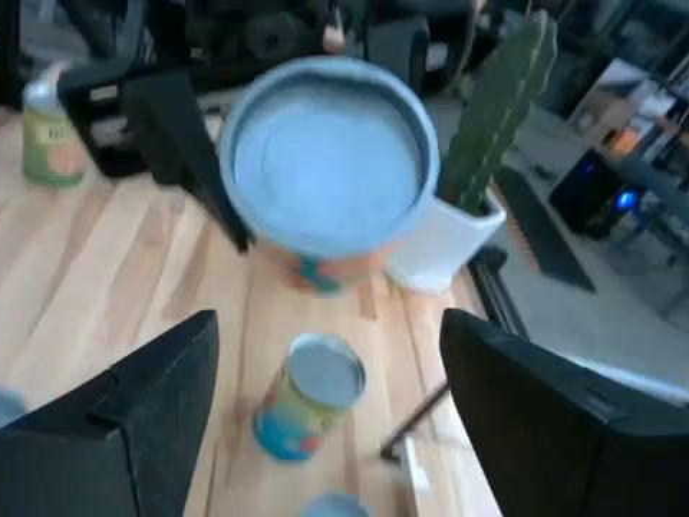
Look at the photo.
<question>If I'm looking through this camera, how far away is the spot at (653, 282), in inches? Number only.</question>
<answer>134.8</answer>
<question>If I'm looking through this camera, how far away is the spot at (158, 463), in inches? Number only.</question>
<answer>2.7</answer>
<question>If I'm looking through this camera, how far away is the spot at (177, 68), in inches? Number only.</question>
<answer>7.0</answer>
